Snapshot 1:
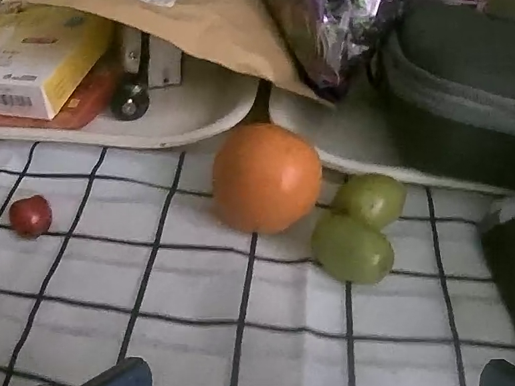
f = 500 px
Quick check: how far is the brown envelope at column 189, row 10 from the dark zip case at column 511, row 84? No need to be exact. 182mm
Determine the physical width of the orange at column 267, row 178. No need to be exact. 51mm
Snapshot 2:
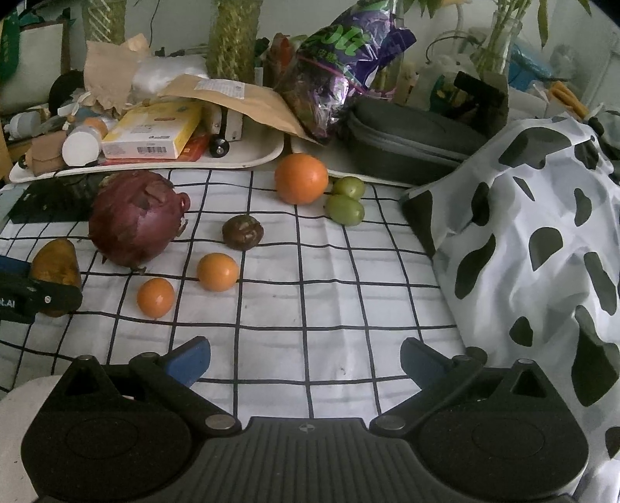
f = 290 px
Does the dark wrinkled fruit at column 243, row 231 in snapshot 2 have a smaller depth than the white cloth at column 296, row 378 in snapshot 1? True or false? false
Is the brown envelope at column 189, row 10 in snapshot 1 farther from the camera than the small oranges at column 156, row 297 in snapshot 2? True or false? true
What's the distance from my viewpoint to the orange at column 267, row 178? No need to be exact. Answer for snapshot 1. 216mm
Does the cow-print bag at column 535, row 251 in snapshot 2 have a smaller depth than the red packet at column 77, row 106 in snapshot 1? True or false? true
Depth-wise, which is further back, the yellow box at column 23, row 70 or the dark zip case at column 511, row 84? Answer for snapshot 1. the yellow box
